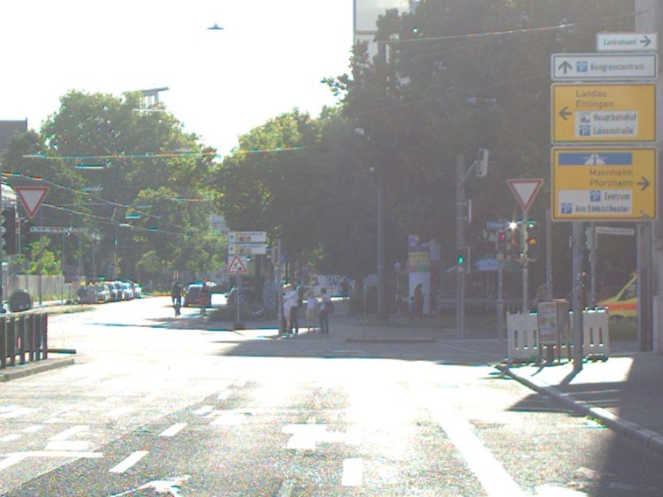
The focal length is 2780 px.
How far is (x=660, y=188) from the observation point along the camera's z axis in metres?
53.1

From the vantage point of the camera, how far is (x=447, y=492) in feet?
71.5

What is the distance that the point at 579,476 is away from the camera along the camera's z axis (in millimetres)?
24044

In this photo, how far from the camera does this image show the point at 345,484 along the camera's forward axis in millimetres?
22526

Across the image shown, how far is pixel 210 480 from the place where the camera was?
74.9 feet
